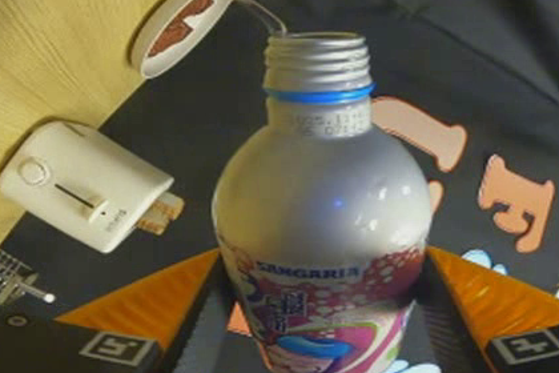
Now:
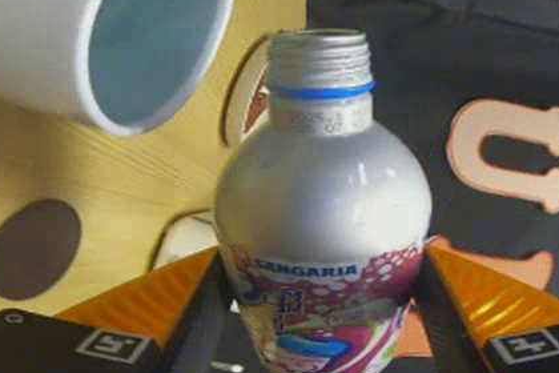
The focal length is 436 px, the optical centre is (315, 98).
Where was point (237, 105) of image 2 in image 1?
[153, 26]
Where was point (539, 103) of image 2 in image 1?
[446, 118]
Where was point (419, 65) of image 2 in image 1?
hidden
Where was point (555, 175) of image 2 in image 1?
[436, 191]
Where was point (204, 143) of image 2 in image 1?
[108, 50]
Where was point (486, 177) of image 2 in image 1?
hidden
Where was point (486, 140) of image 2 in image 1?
hidden
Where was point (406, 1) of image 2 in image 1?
out of view
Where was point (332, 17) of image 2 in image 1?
out of view
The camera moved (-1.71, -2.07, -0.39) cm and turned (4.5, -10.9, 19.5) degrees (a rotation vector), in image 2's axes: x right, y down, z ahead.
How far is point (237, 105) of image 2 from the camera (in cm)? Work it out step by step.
In image 1: (153, 26)
Lens distortion: too large to triangulate
Depth by eye ≈ 55.7 cm
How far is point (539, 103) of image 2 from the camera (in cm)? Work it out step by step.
In image 1: (446, 118)
Lens distortion: too large to triangulate
Depth by eye ≈ 94.7 cm
